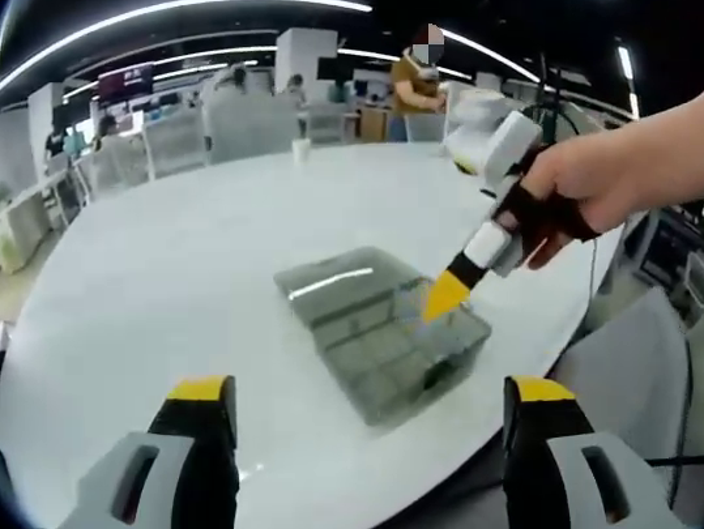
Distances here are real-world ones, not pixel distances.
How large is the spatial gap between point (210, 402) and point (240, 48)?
19.052 feet

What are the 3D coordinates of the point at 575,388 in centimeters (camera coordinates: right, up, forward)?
(25.6, -14.7, 21.9)

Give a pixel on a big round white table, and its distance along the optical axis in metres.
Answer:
(160, 284), 0.382 metres

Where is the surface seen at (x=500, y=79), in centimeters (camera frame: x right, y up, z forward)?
(296.7, 377.7, 409.0)

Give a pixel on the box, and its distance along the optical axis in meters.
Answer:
[382, 329], 0.331 meters

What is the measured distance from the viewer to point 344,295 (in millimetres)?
346

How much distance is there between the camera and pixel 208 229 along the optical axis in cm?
53.6

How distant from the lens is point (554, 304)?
0.362 meters

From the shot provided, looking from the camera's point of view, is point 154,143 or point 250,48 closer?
point 154,143

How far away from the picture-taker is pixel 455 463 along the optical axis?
191 millimetres

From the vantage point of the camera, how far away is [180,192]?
2.412ft

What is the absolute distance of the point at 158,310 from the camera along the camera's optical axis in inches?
13.23

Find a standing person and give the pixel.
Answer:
[418,81]

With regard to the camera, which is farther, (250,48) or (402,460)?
(250,48)

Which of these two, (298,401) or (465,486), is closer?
(465,486)

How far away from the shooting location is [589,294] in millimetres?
379

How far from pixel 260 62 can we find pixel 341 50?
153.8 centimetres

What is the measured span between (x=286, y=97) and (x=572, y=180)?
137.9cm

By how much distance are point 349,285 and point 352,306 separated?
59mm

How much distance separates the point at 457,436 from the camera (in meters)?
0.214
